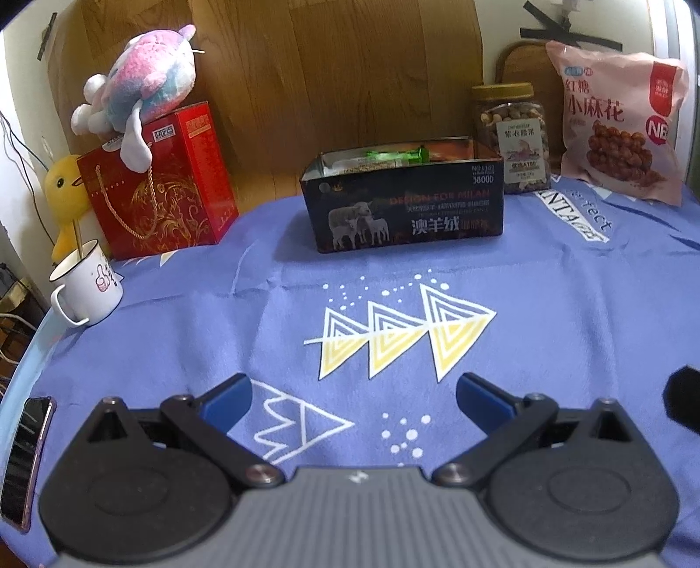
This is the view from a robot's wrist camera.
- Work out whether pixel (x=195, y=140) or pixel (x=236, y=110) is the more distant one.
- Pixel (x=236, y=110)
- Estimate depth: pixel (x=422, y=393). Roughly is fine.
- Approx. 196 millimetres
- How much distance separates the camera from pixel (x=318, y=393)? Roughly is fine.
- Approx. 208 millimetres
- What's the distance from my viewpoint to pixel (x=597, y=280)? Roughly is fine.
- Approx. 226 millimetres
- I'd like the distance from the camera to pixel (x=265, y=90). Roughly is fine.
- Approx. 389 millimetres
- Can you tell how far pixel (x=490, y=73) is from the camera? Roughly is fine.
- Approx. 374 millimetres
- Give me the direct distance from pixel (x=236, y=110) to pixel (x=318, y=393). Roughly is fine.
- Approx. 431 millimetres
